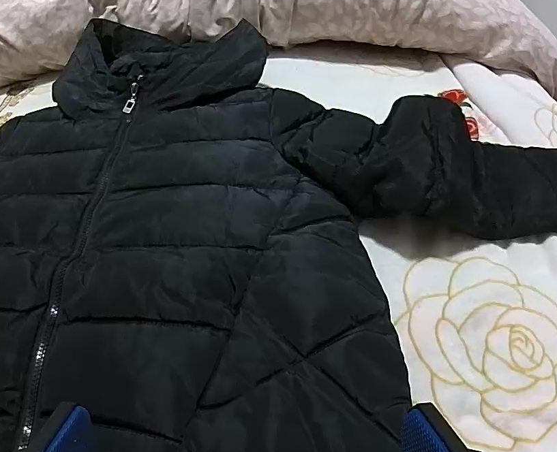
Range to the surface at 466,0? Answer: 59.0 centimetres
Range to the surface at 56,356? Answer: 25.5 centimetres
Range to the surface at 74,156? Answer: 43.1 centimetres
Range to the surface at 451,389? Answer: 28.3 centimetres
